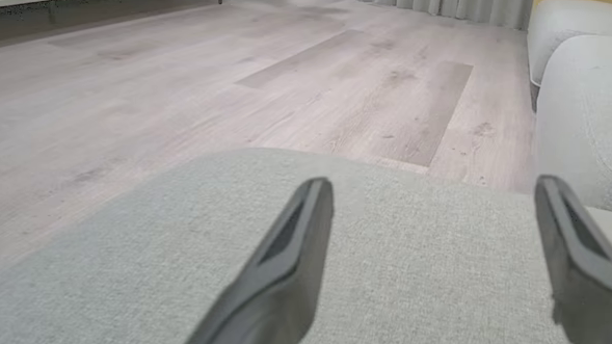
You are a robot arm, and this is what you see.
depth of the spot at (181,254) 0.330 m
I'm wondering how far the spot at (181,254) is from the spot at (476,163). 1.109 m
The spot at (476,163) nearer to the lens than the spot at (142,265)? No
